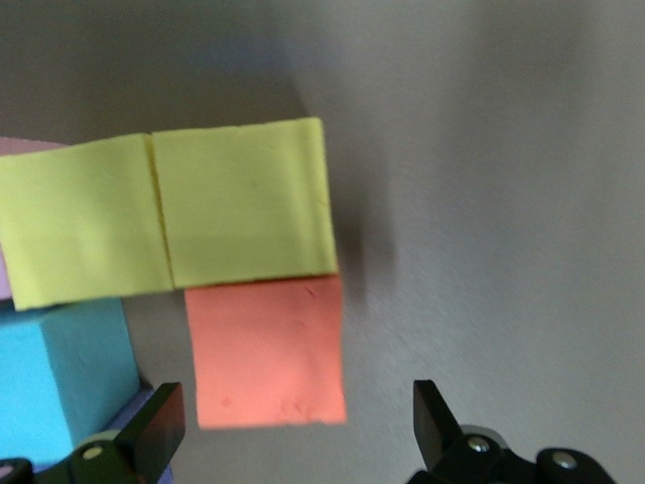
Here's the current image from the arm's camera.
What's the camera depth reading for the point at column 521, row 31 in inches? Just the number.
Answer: 7.6
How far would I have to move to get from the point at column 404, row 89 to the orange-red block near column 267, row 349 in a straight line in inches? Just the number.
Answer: 5.6
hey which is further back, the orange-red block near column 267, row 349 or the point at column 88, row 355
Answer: point at column 88, row 355
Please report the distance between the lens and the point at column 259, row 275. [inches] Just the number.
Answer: 5.9
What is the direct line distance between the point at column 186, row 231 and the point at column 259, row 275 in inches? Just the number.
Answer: 1.3
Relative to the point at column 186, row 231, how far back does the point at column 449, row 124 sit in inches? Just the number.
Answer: 2.0
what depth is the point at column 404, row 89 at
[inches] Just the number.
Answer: 7.7
